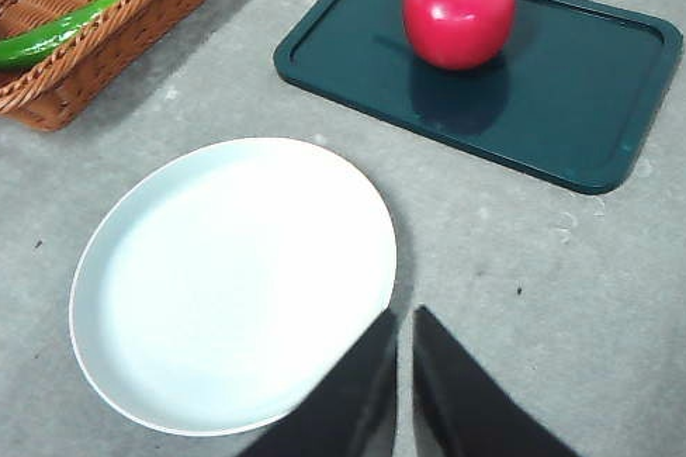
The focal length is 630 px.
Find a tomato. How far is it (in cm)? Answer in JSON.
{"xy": [457, 2], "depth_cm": 40.5}
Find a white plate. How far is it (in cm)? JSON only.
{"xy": [239, 269], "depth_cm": 37.6}
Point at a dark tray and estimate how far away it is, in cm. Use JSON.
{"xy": [561, 107], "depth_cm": 43.0}
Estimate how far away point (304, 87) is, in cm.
46.1
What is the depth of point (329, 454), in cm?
7.4
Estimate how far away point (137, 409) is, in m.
0.32
